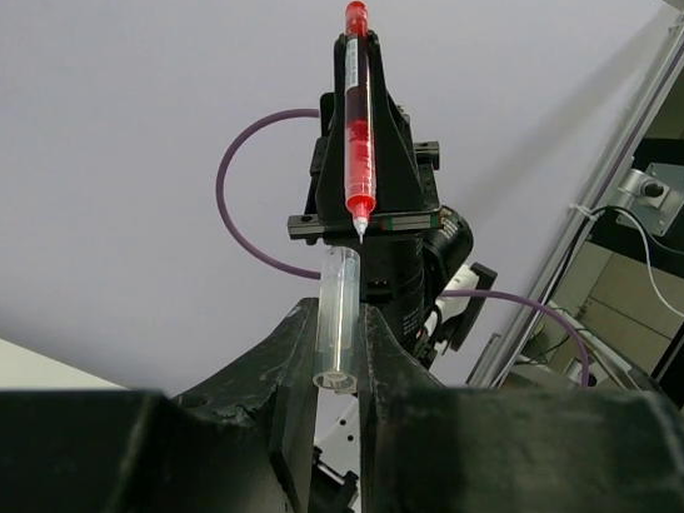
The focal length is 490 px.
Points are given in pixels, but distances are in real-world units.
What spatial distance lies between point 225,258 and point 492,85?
478mm

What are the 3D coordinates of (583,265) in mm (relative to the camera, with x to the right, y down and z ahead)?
(1923, 75, 3834)

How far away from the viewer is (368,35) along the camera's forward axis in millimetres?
198

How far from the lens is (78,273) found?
76.1cm

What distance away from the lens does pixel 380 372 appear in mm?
91

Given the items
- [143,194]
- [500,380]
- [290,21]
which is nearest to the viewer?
[290,21]

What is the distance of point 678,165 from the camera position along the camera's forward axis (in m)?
0.74

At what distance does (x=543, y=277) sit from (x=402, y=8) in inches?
18.05

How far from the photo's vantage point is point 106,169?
28.75 inches

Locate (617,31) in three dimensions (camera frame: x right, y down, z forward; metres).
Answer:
(0.407, -0.332, 0.708)

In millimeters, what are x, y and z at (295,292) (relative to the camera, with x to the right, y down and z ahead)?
(-72, 56, 780)

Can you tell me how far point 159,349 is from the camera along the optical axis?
0.79m

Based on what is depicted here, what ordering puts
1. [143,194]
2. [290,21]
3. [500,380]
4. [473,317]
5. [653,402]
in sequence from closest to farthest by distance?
[653,402], [473,317], [290,21], [143,194], [500,380]

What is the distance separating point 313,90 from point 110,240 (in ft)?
1.24

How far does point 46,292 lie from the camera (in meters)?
0.77

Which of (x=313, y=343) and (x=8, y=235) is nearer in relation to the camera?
(x=313, y=343)

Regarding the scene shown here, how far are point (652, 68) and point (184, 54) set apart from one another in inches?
27.18

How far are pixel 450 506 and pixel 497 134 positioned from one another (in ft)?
2.52

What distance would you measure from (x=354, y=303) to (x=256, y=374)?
0.154 ft

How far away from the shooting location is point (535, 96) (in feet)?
2.38

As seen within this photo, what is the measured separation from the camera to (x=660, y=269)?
0.69 meters

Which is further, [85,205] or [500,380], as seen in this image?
[500,380]

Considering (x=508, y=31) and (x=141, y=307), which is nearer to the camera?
(x=508, y=31)
